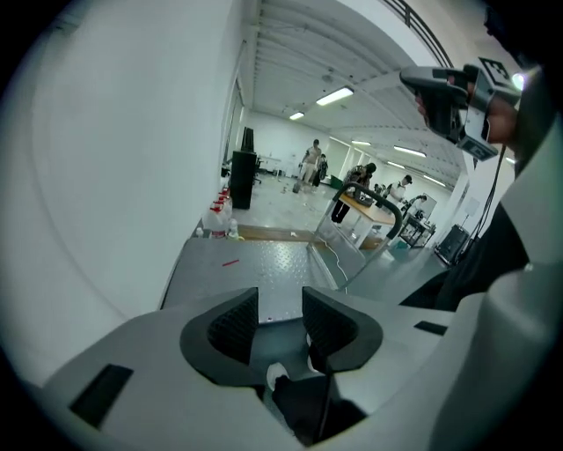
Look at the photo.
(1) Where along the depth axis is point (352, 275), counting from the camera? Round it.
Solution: About 0.69 m
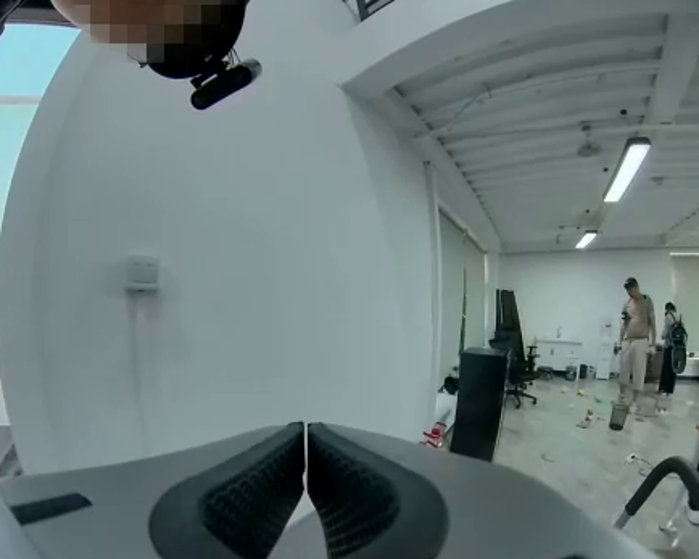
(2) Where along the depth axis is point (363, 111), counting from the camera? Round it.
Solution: About 1.35 m
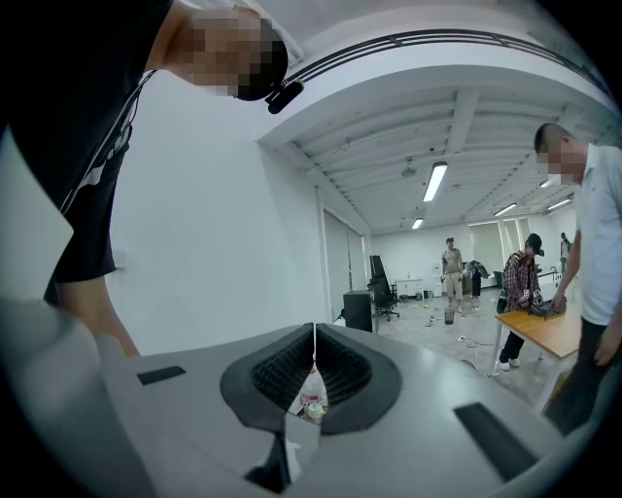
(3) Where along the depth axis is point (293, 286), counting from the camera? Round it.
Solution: About 1.39 m
